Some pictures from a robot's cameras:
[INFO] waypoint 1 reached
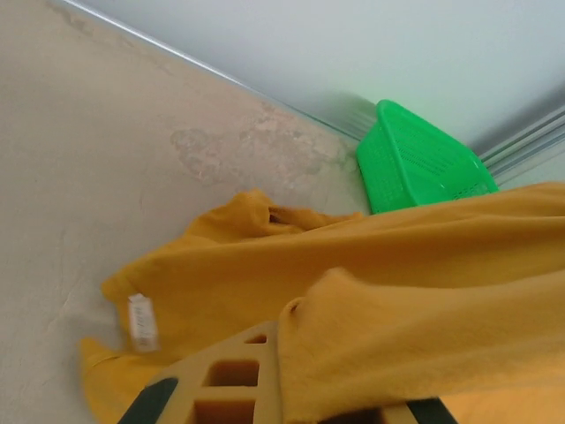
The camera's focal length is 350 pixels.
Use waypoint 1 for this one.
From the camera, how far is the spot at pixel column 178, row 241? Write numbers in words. thirty-three centimetres
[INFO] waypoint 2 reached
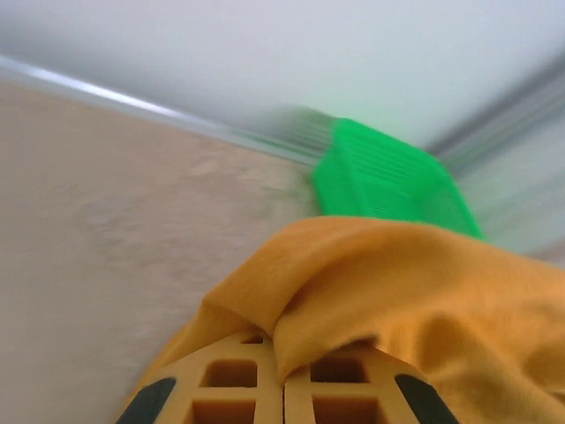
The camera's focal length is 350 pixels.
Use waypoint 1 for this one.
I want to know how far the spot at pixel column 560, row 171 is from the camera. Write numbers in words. seventy centimetres
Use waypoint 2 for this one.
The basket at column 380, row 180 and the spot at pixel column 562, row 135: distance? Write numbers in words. thirty-four centimetres
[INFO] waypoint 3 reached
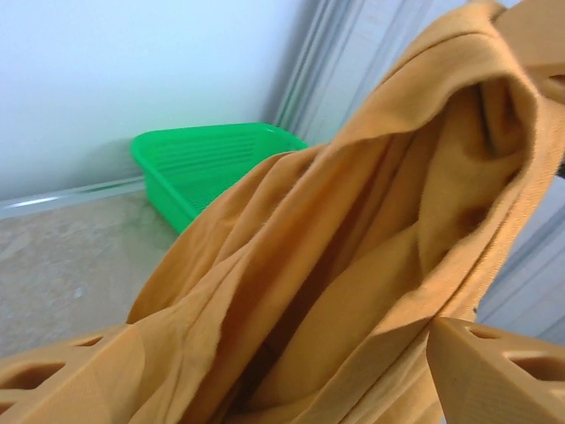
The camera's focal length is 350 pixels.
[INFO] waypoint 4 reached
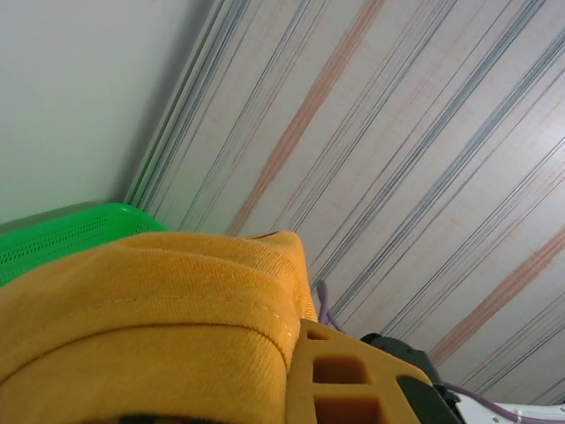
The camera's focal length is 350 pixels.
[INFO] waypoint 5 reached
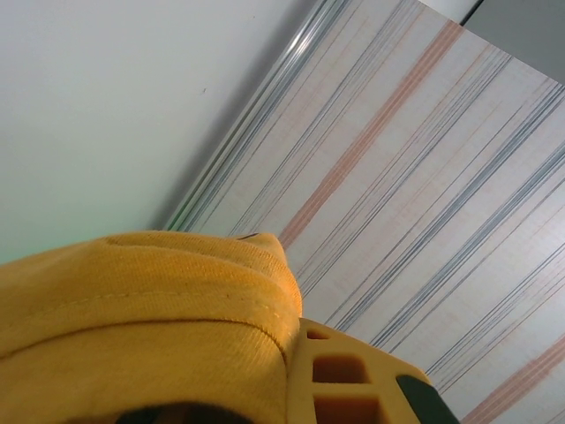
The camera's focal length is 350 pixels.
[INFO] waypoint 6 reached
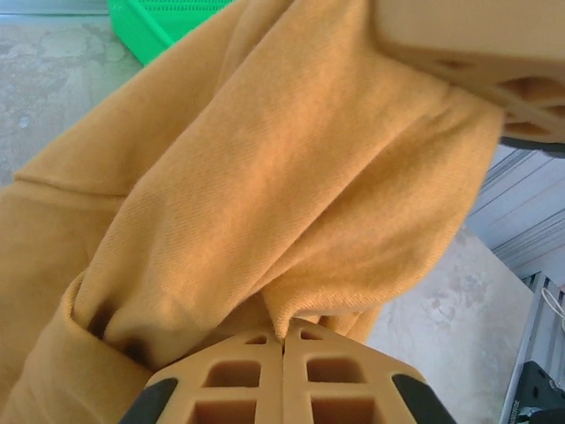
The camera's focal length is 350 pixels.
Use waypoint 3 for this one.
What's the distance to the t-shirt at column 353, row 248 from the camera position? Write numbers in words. ten centimetres
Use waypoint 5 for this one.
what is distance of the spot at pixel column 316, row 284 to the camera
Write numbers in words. seventy-eight centimetres
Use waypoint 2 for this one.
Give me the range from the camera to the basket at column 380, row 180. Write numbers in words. seventy centimetres
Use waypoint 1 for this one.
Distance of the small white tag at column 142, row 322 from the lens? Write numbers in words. twenty-seven centimetres
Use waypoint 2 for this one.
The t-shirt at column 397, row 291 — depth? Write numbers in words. seven centimetres
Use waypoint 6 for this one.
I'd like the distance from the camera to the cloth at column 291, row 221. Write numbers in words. seven centimetres
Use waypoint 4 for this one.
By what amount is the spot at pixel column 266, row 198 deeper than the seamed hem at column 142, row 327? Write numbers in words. seventy-one centimetres
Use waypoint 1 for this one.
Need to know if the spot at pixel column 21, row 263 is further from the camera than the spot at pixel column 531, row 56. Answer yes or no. no
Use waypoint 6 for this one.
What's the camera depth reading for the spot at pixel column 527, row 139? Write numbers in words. eight centimetres
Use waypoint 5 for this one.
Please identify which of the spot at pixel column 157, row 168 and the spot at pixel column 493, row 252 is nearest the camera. the spot at pixel column 493, row 252
